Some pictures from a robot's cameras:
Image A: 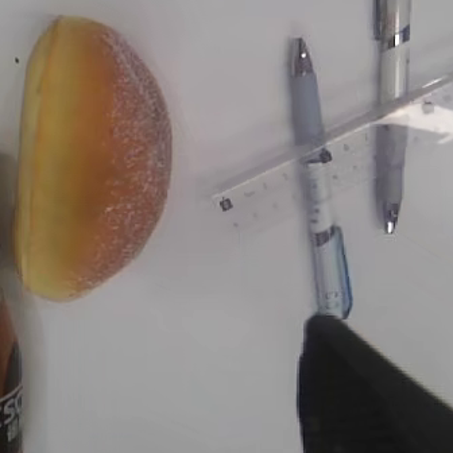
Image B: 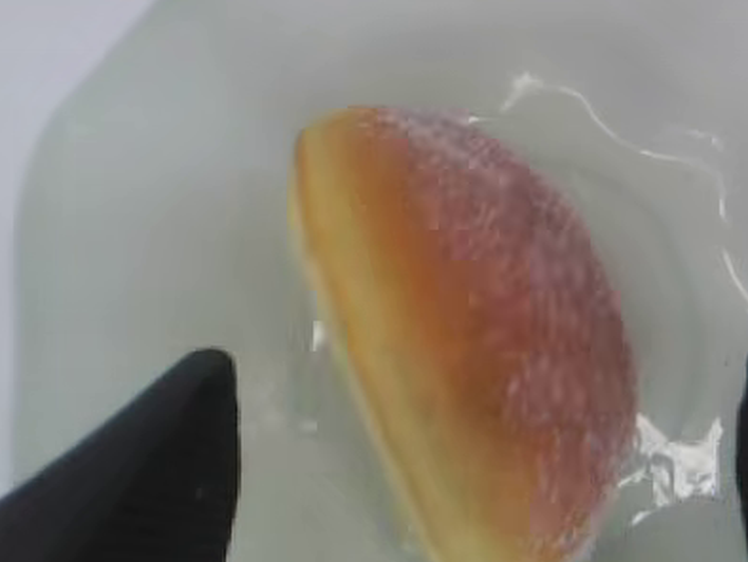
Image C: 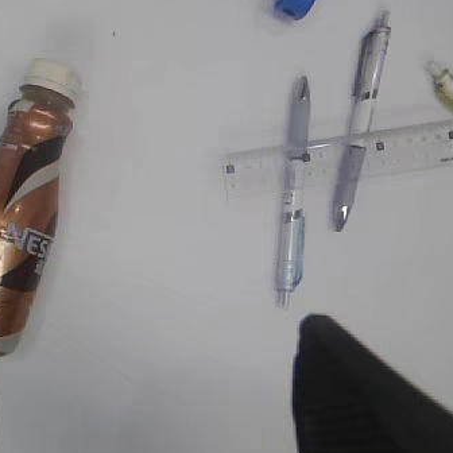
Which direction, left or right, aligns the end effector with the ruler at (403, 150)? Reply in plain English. In the photo, the ruler at (403, 150) is found to the right of the gripper.
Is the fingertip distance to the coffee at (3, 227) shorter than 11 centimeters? nope
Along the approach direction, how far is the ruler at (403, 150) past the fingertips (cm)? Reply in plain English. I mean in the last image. Along the tool axis, the ruler at (403, 150) sits beyond the tool tip by 31 centimeters.
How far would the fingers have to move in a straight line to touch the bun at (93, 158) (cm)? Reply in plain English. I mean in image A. The separation between the fingertips and the bun at (93, 158) measures 13 centimeters.
